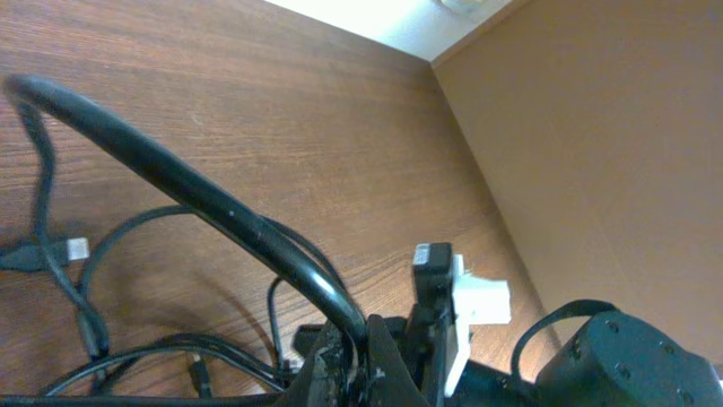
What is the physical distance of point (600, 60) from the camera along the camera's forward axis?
73.3 cm

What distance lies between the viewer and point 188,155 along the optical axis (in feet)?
1.096

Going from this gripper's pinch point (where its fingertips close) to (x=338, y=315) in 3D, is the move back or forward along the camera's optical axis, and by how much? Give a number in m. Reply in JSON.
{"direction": "back", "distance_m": 0.019}

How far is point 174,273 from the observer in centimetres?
28.6

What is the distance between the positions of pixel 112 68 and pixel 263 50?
19.8cm

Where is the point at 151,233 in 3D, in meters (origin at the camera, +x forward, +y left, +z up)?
(0.285, 0.164, -0.023)

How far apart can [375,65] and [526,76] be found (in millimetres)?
364

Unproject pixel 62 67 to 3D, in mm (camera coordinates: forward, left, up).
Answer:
(283, 234, 107)

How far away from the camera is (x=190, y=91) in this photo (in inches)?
14.28

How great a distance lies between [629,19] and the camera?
69.9 centimetres

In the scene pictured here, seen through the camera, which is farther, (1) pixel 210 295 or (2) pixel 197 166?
(2) pixel 197 166

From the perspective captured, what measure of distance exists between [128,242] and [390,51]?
25.87 inches

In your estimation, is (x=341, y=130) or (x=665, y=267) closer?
(x=341, y=130)

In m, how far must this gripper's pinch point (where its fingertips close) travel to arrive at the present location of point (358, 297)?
0.336

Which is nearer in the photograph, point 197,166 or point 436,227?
point 197,166

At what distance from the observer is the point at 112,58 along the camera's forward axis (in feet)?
1.038

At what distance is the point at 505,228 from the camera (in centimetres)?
86.8

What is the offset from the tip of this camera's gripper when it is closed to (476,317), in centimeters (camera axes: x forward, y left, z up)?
(11.4, -6.6, -3.1)

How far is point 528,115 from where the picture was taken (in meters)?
0.825

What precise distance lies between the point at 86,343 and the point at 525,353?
703 mm

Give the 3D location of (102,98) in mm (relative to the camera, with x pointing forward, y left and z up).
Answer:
(297, 213, 86)

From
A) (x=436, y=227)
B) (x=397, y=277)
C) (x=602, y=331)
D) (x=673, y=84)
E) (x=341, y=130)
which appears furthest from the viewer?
(x=673, y=84)

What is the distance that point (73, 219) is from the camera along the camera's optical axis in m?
0.251

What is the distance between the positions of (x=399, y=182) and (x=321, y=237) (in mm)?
217

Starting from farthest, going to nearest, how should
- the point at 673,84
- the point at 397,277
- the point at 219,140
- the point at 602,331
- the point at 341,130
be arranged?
the point at 673,84, the point at 341,130, the point at 397,277, the point at 219,140, the point at 602,331

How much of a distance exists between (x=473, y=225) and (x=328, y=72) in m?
0.411

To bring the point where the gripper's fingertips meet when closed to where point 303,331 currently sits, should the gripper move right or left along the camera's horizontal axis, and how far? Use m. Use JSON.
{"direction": "left", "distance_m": 0.042}
